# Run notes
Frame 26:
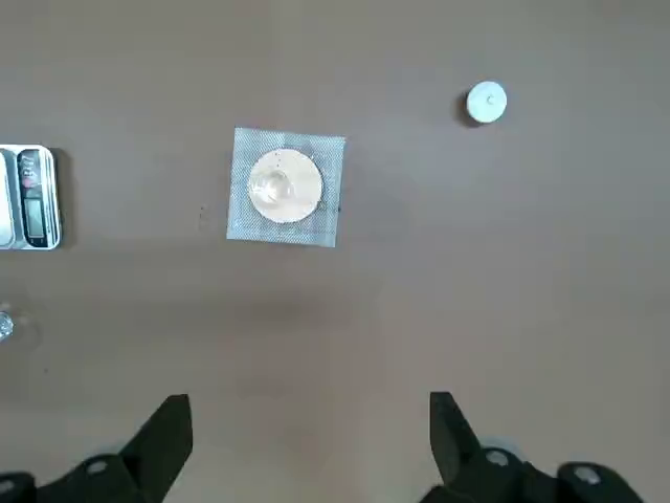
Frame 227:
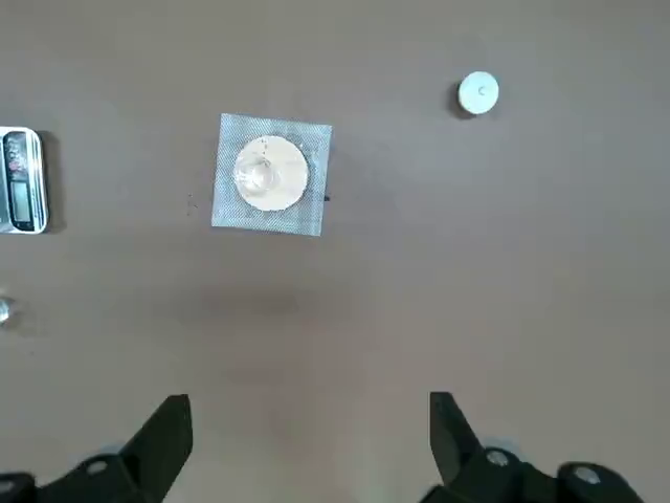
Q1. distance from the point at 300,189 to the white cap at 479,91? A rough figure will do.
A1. 27 cm

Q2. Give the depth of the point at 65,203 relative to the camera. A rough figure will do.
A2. 60 cm

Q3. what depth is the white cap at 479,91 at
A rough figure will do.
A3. 52 cm

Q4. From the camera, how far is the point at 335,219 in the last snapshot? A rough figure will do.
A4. 59 cm

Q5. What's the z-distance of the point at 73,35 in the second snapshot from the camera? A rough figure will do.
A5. 56 cm

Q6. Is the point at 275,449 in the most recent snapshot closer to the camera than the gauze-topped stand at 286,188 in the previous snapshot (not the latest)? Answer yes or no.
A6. No

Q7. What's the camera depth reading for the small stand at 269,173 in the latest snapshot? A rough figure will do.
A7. 45 cm

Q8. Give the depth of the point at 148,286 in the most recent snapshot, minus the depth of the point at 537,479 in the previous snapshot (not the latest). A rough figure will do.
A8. 51 cm

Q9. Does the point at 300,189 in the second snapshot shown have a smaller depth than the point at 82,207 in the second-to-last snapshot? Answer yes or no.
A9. Yes

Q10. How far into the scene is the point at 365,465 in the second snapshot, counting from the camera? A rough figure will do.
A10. 65 cm

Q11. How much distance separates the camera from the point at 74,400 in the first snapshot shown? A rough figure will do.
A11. 64 cm

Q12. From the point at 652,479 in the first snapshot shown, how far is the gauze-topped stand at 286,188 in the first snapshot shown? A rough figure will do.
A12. 73 cm

